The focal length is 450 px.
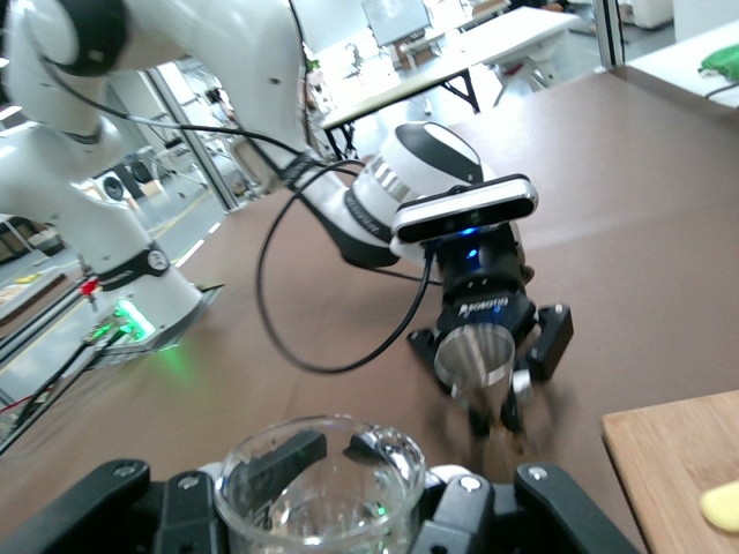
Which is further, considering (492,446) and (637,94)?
(637,94)

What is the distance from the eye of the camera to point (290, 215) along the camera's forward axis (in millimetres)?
1148

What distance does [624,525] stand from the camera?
282 millimetres

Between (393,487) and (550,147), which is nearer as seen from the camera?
(393,487)

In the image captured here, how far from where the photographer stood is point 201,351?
0.708 metres

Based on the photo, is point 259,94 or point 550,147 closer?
point 259,94

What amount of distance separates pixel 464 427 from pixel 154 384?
504mm

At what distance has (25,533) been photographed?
8.2 centimetres

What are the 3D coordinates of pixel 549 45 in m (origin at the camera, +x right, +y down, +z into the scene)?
(0.843, -1.117, 2.117)

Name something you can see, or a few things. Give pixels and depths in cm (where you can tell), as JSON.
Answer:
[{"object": "glass", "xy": [318, 483]}, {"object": "measuring cup", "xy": [476, 357], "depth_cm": 27.4}]

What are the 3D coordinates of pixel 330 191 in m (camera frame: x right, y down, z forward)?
(-0.046, -0.096, 0.489)

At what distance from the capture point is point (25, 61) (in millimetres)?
539

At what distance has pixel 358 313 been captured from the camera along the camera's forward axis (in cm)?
62.1

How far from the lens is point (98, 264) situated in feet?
2.467

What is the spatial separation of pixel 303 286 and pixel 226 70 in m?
0.379

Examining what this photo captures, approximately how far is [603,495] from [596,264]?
0.280 m

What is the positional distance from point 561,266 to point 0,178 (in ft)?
2.444

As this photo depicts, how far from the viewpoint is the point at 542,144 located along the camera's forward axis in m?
0.876
